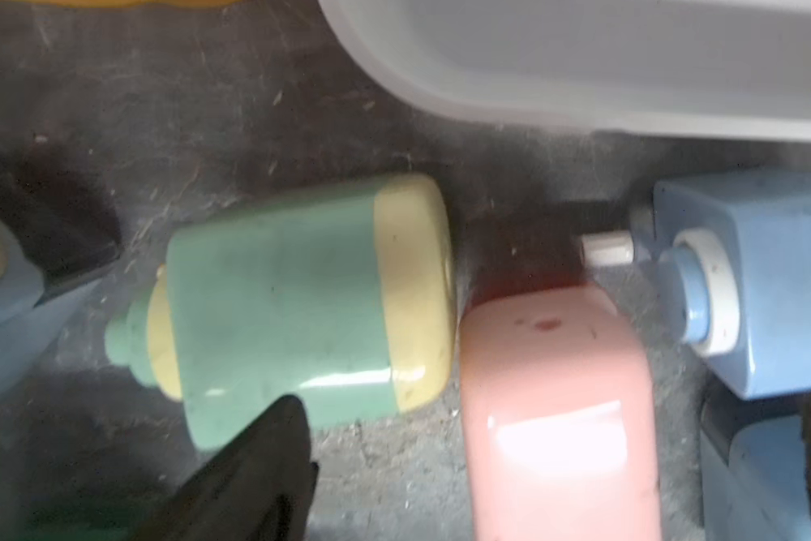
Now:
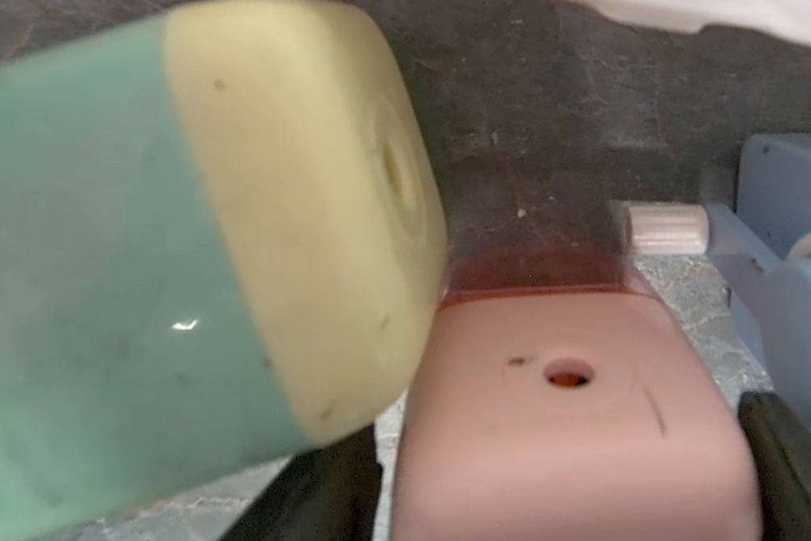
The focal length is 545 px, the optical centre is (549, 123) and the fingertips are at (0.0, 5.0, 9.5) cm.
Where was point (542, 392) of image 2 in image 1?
[533, 333]
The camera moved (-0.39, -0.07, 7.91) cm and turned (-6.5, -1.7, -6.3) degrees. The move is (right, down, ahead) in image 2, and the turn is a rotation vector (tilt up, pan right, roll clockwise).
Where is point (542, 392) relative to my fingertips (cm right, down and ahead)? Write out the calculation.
Same point in image 1: (533, 333)
Lens distortion: small
Without the rotation = (533, 333) rotated by (6.5, 1.7, 6.3) degrees = (531, 263)
Disparity in y = 263 - 392 = -129 px
Pixels from centre = 263 - 123 = 140 px
Depth = (focal length · move down - pixels from centre · move ahead) / disparity = (545 · (-0.07) - 140 · 7.91) / (-129) = (-38.15 - 1107.4) / (-129) = -1145.55 / (-129) = 8.9 cm
Right of the camera ≈ -0.1 cm
Down from the camera ≈ 4.1 cm
Offset = (right, down, depth) - fingertips = (-0.1, 4.1, 8.9) - (0.0, 5.0, 9.5) = (-0.1, -0.9, -0.6) cm
Would the fingertips close on that exact spot? maybe
